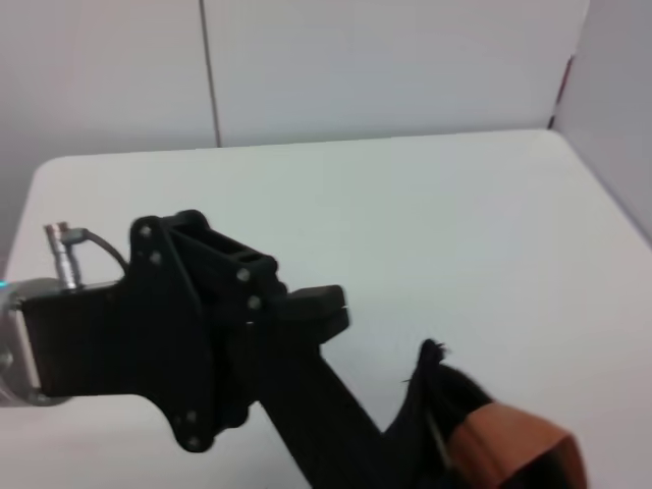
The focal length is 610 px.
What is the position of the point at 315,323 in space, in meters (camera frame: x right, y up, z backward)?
(-0.006, -0.025, -0.197)

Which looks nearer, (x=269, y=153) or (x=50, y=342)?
(x=50, y=342)

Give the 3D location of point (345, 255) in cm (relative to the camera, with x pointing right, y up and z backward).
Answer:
(1.2, -0.8, -56.3)

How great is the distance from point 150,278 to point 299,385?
2.60 inches

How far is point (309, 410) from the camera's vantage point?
0.193 m

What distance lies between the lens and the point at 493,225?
60.1 centimetres

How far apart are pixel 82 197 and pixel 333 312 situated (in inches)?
19.04

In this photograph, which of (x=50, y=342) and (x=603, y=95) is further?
(x=603, y=95)

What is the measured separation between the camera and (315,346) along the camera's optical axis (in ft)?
0.647

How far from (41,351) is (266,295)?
0.353ft

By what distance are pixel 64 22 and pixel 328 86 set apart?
27.1 centimetres

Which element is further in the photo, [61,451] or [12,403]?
[61,451]

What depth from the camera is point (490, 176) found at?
66.0 cm

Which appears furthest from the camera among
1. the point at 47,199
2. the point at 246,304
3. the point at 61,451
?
the point at 47,199

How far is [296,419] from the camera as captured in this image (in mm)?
195

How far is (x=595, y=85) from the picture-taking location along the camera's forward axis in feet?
2.195

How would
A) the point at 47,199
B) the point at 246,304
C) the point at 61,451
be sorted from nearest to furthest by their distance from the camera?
the point at 246,304
the point at 61,451
the point at 47,199

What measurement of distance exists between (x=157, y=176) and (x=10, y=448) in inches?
12.02

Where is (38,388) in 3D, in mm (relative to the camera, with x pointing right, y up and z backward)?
(-118, -57, -250)

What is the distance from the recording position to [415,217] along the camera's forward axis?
1.988 feet

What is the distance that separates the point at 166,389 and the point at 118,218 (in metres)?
0.402

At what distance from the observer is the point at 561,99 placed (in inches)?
28.97

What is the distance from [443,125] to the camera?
743 mm
